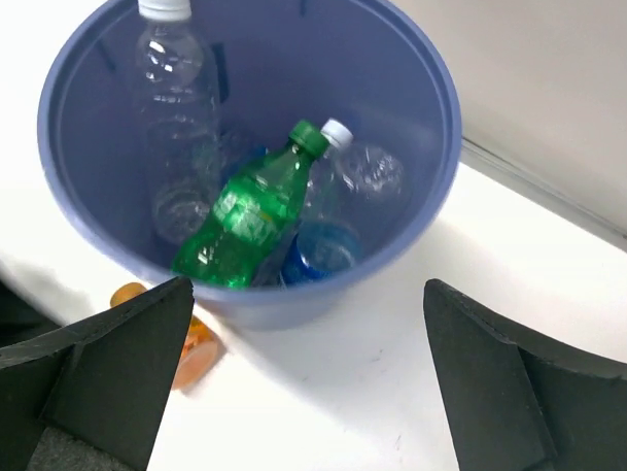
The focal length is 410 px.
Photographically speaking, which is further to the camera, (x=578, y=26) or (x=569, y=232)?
(x=569, y=232)

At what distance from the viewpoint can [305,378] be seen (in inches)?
17.23

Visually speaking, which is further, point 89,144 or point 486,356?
point 89,144

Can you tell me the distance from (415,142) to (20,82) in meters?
0.564

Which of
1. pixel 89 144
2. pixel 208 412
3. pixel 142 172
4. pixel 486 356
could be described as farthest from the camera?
pixel 208 412

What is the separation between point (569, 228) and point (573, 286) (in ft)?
0.270

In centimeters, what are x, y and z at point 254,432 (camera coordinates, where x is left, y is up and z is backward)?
(6.0, -20.2, -41.5)

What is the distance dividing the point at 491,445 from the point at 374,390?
0.371m

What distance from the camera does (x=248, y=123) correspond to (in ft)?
1.296

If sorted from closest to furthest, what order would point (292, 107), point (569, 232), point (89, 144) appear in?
point (89, 144) < point (292, 107) < point (569, 232)

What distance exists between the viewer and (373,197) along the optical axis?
1.075 feet

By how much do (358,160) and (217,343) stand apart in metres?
0.253

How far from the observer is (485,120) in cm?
53.6

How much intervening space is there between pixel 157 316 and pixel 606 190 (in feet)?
1.941

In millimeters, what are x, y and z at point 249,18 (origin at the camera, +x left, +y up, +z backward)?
(48, 165, -305)

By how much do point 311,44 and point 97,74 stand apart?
15.6cm

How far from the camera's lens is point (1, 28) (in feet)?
1.923

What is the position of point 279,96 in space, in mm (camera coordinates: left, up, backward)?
(31, 126, -367)

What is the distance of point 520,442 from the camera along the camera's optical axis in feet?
0.246

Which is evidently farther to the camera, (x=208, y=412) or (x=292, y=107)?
(x=208, y=412)

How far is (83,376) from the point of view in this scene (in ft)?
0.277

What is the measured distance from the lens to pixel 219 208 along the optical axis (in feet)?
1.048

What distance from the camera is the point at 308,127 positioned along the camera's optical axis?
0.315 metres
